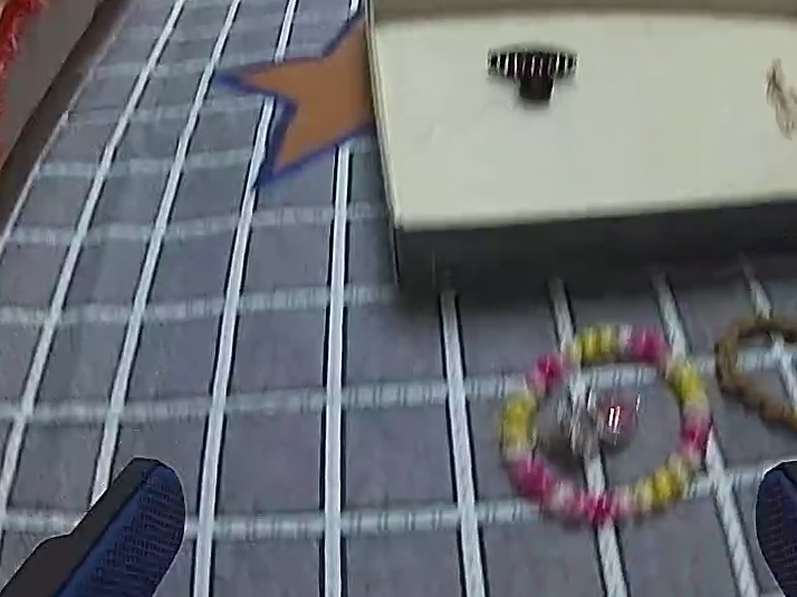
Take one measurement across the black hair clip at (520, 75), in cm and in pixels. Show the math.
True size: about 4.0 cm
Edges: (489, 74), (568, 77)
Size in pixels = sqrt((568 - 489)^2 + (77 - 74)^2) = 79 px
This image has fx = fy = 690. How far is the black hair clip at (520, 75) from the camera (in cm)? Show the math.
Distance = focal length * true size / size in pixels = 690 * 4.0 / 79 = 34.9 cm
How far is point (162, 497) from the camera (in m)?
0.096
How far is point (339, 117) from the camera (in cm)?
31.8
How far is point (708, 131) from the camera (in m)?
0.312
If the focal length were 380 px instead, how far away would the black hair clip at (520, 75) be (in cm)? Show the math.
Distance = focal length * true size / size in pixels = 380 * 4.0 / 79 = 19.2 cm
